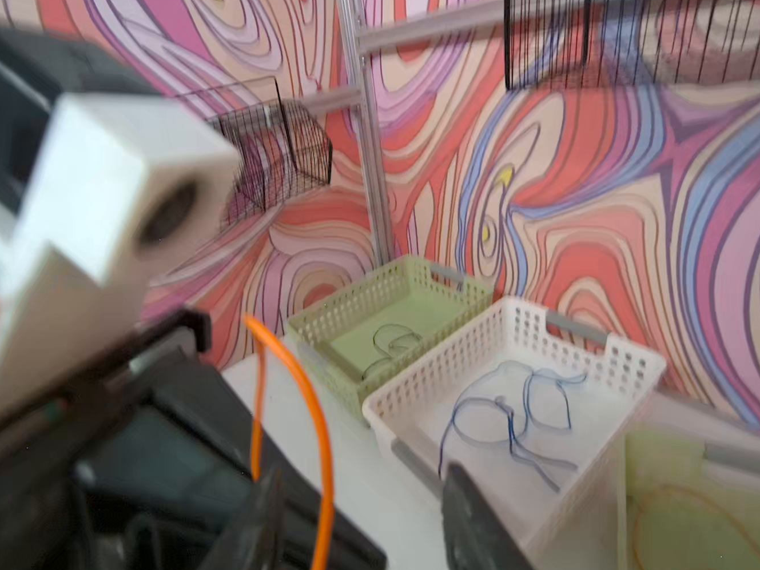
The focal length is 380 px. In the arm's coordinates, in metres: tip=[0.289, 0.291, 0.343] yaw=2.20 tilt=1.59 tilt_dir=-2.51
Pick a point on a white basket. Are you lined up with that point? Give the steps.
White basket: at (406, 409)
Spot straight below the gripper: (364, 538)
Error right in the picture ≈ 0.022 m
Error up in the picture ≈ 0.316 m
Picture right, in the arm's axes = (cos(yaw), sin(yaw)) = (cos(2.20), sin(2.20)) = (-0.589, 0.808)
Picture up, in the arm's axes = (-sin(yaw), cos(yaw)) = (-0.808, -0.589)
Move = error right × picture right + error up × picture up = 0.022 × (-0.589, 0.808) + 0.316 × (-0.808, -0.589) = (-0.268, -0.168) m
Goal = tip + move = (0.289, 0.291) + (-0.268, -0.168) = (0.021, 0.123) m
Length of the move = √((-0.268)² + (-0.168)²) = 0.316 m
Lined up (within 0.02 m)? 0.316 ≥ 0.02, so no
